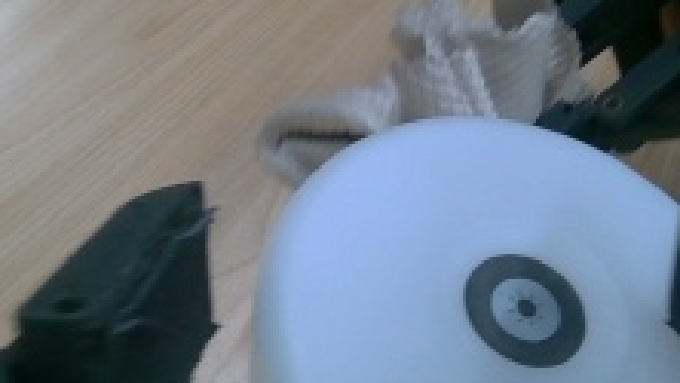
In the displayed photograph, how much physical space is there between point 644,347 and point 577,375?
0.01 m

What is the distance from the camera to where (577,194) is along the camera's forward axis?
104 mm

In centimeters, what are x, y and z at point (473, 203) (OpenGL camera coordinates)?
(2.0, -0.2, -10.1)

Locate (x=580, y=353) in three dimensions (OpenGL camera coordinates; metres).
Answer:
(0.032, -0.021, -0.087)

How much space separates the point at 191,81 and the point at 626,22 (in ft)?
0.59

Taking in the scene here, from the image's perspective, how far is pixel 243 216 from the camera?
0.824 feet

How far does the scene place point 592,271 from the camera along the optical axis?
0.10 m

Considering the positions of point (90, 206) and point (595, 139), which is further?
point (90, 206)

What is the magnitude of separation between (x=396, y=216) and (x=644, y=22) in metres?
0.14

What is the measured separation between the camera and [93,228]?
0.24 meters

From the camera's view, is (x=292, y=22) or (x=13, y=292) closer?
(x=13, y=292)

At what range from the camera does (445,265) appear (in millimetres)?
94

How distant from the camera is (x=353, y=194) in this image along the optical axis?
0.330 feet

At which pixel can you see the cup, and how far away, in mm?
(488, 335), 87 mm

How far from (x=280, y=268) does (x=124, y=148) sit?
189mm

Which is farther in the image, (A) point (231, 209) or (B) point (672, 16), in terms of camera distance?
(A) point (231, 209)

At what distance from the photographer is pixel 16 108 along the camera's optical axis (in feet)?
0.88

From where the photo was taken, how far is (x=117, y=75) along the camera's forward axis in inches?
11.33
